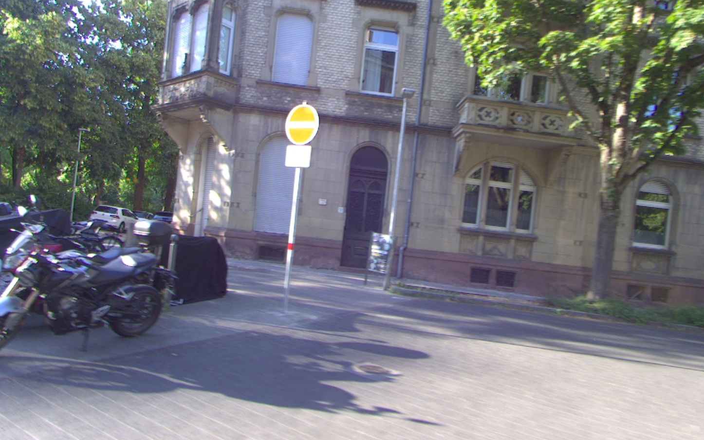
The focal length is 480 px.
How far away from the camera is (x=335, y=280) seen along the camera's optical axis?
1231 cm

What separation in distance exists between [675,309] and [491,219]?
5468 millimetres

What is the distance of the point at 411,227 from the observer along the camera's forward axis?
1472 centimetres

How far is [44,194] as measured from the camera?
27.4 m

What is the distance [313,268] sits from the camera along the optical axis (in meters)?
14.7

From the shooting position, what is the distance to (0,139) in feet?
79.4

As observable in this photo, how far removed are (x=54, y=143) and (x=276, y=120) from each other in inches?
744

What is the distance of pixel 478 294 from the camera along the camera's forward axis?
13.2 meters

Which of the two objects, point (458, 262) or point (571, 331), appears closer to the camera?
point (571, 331)

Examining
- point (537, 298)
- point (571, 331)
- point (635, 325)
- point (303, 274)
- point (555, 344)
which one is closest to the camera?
point (555, 344)

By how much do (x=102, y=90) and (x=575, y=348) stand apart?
34417 mm

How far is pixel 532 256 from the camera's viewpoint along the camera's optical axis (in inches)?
585

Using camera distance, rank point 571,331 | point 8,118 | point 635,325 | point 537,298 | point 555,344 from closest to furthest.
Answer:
point 555,344 → point 571,331 → point 635,325 → point 537,298 → point 8,118

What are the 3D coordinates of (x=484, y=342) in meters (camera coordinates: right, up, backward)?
(1.96, -1.75, -6.98)

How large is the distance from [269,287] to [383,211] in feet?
19.4

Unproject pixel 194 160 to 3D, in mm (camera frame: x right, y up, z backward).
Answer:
(-5271, 1916, -16416)

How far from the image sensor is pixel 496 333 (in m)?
7.71

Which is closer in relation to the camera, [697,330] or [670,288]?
[697,330]

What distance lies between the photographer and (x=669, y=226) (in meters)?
15.3

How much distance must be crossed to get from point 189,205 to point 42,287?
1238 cm

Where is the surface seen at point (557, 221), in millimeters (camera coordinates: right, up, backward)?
(6453, -58, -14870)

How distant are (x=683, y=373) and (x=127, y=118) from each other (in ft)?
129

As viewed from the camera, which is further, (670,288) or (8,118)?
(8,118)
